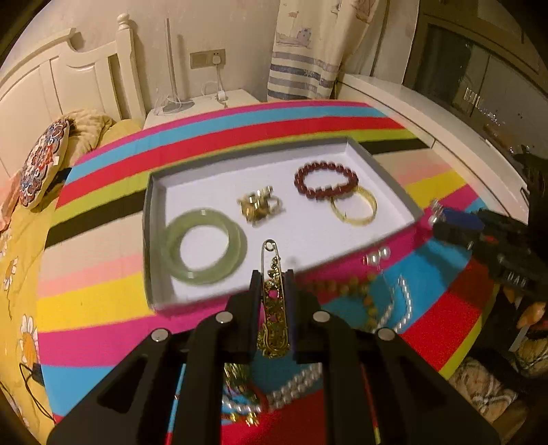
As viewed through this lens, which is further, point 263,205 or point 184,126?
point 184,126

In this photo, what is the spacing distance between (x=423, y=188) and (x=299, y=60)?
2.331 feet

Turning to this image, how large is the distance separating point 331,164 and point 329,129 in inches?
5.85

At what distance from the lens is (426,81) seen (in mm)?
620

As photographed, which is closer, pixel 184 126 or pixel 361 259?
pixel 361 259

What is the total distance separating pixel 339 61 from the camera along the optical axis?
1.653 feet

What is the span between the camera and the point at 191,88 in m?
0.851

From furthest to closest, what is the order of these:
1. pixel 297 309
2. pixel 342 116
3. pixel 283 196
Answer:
1. pixel 342 116
2. pixel 283 196
3. pixel 297 309

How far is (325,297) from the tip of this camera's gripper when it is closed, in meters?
0.071

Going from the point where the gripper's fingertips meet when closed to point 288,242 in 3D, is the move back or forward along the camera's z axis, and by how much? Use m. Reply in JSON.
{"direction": "forward", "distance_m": 0.077}

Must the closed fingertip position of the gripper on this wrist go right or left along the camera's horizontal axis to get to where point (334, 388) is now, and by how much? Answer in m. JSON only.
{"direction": "right", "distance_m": 0.018}

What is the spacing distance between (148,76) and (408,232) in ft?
3.784

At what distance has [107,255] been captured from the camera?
0.609 feet

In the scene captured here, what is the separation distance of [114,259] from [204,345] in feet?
0.638

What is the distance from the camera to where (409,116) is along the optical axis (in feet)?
1.378

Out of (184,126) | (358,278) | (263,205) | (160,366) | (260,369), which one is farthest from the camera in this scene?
(184,126)

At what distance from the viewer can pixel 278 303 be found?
118mm

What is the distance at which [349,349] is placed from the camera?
61mm

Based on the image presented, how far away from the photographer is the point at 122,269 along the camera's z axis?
17.8 centimetres

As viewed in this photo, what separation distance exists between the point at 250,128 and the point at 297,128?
0.087 m

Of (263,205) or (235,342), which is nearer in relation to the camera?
(235,342)

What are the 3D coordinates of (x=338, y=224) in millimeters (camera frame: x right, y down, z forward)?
(73, -1, 225)

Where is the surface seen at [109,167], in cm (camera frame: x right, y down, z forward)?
(-29.4, -10.2, 28.4)

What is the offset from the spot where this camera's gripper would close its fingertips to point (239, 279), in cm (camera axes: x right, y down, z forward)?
(-3.0, 1.4, 5.2)

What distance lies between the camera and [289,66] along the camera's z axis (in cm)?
67.0

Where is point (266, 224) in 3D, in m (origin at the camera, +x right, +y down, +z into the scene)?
(-0.007, 0.000, 0.220)
